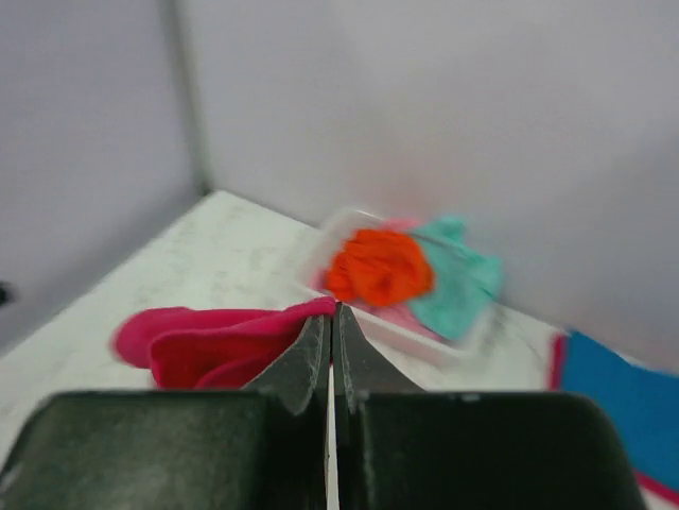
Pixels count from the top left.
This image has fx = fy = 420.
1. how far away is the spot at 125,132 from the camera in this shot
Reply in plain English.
From where the picture was taken, the spot at 125,132 is about 0.863 metres away.
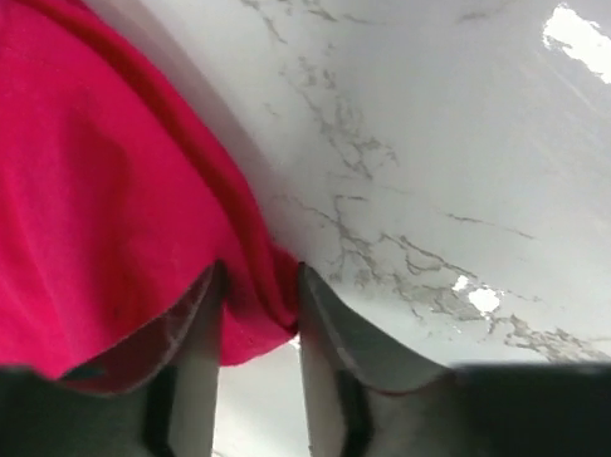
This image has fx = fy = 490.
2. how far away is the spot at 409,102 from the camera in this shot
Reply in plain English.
From where the picture was taken, the spot at 409,102 is about 0.122 metres away.
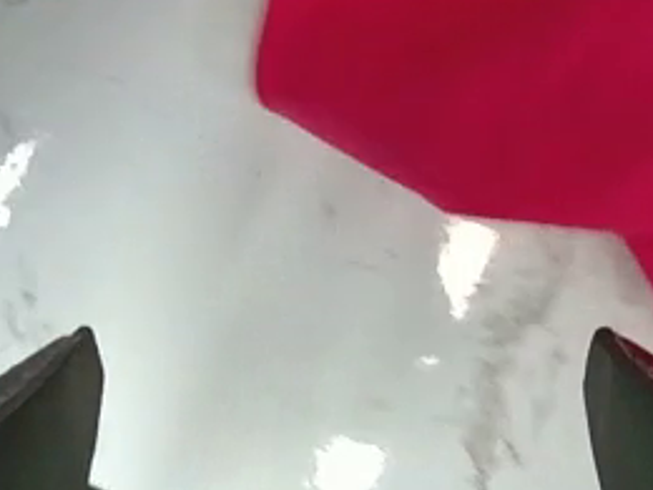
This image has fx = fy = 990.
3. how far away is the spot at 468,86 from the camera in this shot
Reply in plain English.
From where the picture was taken, the spot at 468,86 is about 0.188 metres away.
